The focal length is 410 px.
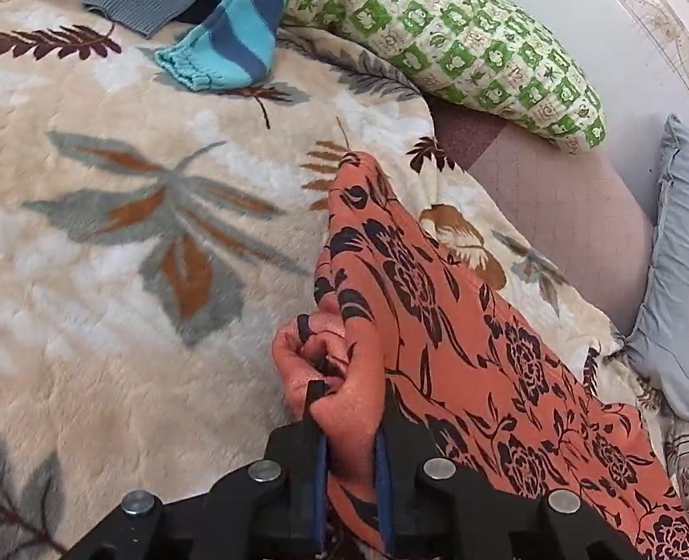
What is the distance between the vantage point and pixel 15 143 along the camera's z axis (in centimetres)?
16.1

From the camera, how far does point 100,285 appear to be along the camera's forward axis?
15.9 centimetres

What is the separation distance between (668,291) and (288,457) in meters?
0.762

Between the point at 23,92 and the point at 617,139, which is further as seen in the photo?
the point at 617,139

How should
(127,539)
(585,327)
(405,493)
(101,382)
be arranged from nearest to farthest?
(127,539), (405,493), (101,382), (585,327)

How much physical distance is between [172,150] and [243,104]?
0.329ft

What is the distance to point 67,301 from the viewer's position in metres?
0.143

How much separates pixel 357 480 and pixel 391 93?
46.5cm

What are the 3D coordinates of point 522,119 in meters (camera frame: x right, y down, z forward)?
(0.251, -0.226, 0.504)

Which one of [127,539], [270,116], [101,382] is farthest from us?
[270,116]

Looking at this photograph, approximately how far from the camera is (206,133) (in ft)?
0.871

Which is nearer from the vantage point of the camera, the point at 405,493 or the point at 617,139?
the point at 405,493

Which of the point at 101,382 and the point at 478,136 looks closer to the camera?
the point at 101,382

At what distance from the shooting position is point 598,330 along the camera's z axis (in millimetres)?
547

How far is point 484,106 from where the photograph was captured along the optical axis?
1.647 feet

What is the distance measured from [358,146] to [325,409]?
355 millimetres

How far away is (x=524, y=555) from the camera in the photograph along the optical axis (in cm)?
6.4

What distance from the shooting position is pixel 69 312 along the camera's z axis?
0.141 meters

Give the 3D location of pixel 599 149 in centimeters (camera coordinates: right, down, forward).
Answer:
(48.7, -25.1, 64.2)

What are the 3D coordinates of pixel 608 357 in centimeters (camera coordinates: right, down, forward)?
(44.4, 13.0, 57.5)

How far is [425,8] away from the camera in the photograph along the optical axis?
0.416 meters

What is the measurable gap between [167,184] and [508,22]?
52.1 cm

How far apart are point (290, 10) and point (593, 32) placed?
2.241 ft
